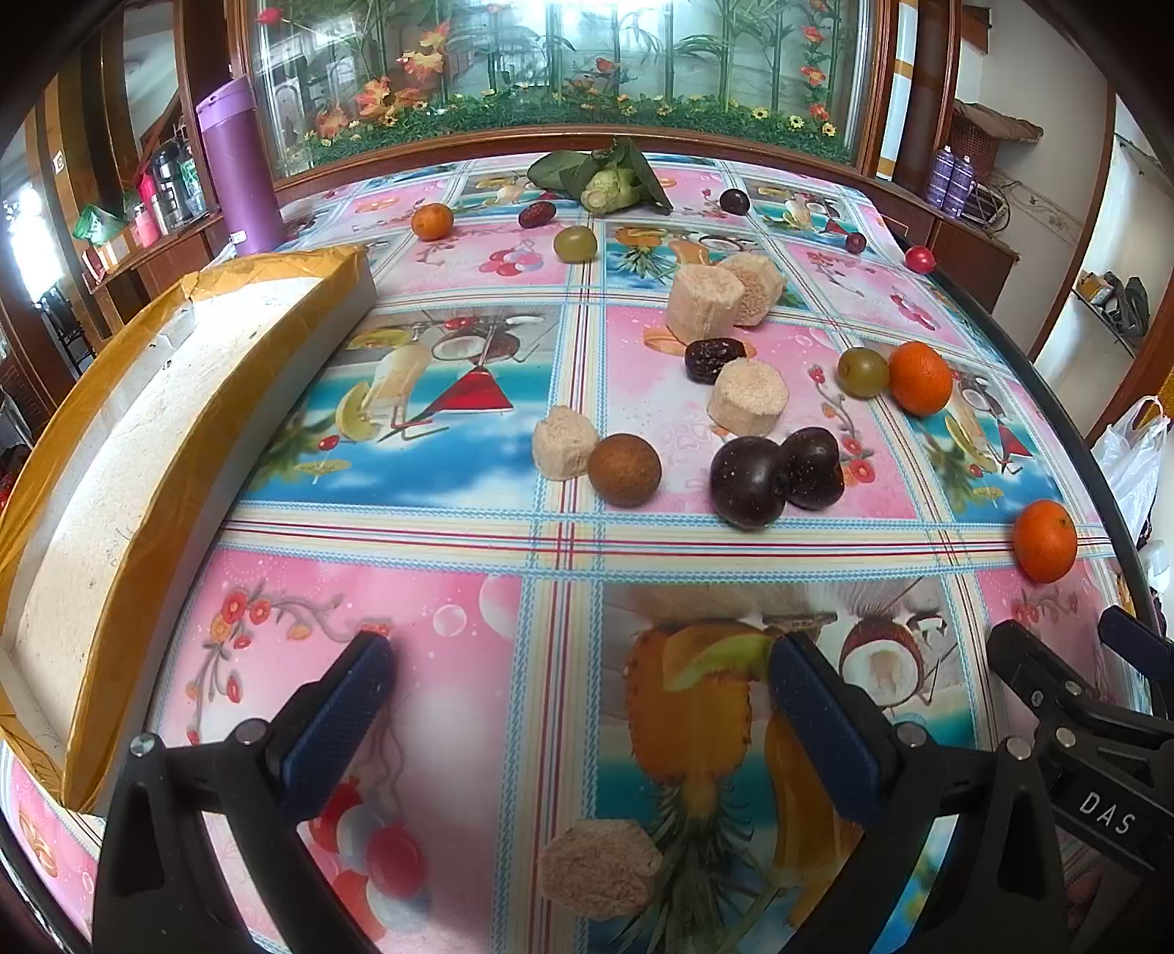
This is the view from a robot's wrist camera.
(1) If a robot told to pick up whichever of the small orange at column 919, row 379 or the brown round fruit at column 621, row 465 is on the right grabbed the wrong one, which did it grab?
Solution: the brown round fruit
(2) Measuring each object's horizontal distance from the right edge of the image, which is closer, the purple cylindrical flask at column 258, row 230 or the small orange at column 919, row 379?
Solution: the small orange
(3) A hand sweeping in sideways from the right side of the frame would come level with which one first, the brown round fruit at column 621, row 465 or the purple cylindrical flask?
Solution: the brown round fruit
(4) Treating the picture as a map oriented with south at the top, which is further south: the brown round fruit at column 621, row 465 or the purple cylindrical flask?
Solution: the purple cylindrical flask
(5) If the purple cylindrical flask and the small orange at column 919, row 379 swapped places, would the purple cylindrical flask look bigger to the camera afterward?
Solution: yes
